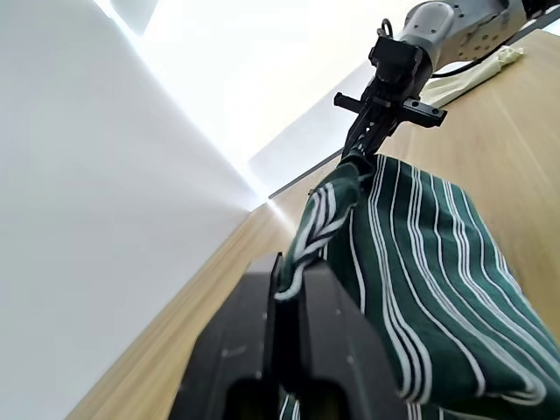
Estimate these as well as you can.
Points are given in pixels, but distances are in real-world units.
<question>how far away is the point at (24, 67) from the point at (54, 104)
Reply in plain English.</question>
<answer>Around 10.5 centimeters.</answer>
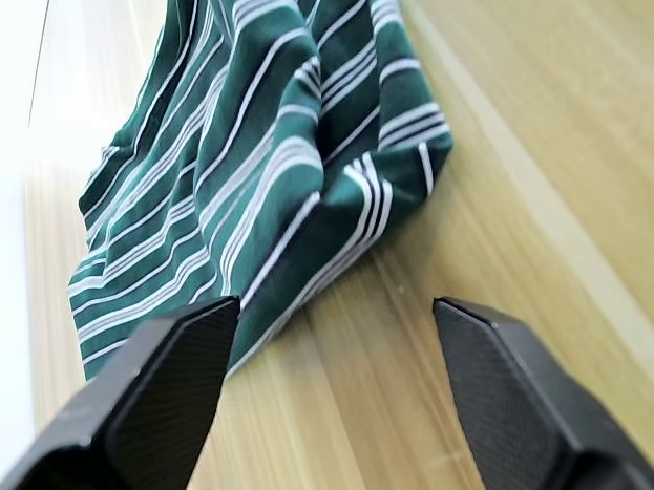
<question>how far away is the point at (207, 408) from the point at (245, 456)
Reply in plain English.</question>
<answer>Around 10.3 centimeters.</answer>
